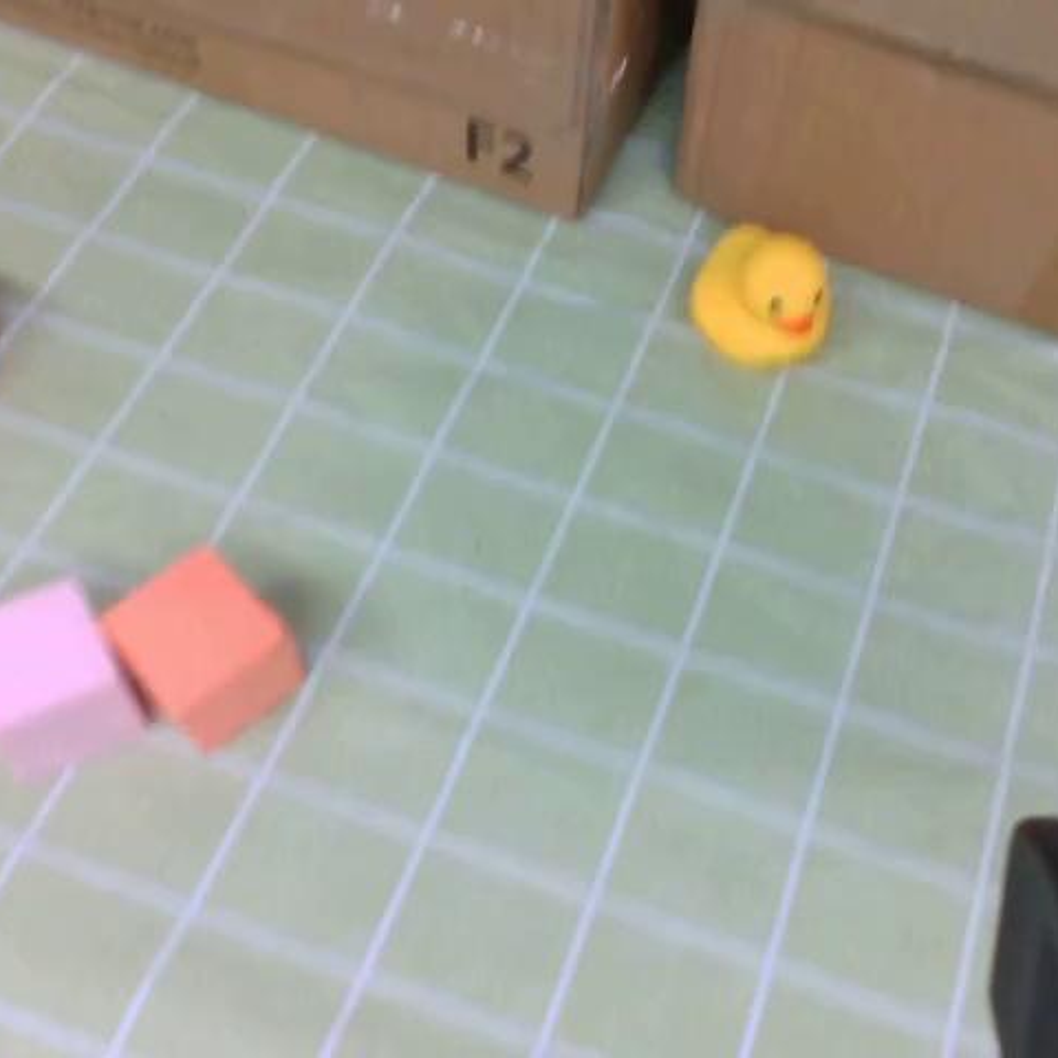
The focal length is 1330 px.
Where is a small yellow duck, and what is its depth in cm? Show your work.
Position in the image: (761, 296)
Opposite edges: (695, 280), (826, 316)
Size in the image = √((826 - 695)² + (316 - 280)²) = 136 px
Actual size ≈ 4.6 cm
Depth = focal length × actual size / size in the image = 1330 × 4.6 / 136 = 45.0 cm
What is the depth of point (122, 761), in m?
0.361
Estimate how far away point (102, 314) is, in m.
0.439
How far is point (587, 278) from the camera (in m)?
0.464
